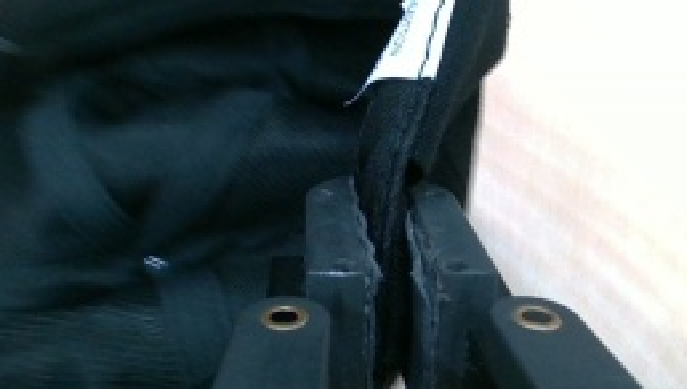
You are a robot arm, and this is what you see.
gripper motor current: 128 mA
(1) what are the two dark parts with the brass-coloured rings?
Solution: they're the fingers of the robot's gripper.
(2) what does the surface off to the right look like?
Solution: a pale, light-coloured surface
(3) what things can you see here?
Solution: black fabric item, white tag, gripper jaws
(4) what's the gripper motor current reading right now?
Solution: the gripper motor current is 128 mA.
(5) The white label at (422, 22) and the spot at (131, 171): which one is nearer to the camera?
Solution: In this photo, of the white label at (422, 22) and the spot at (131, 171), the one closer to the camera is the white label at (422, 22).
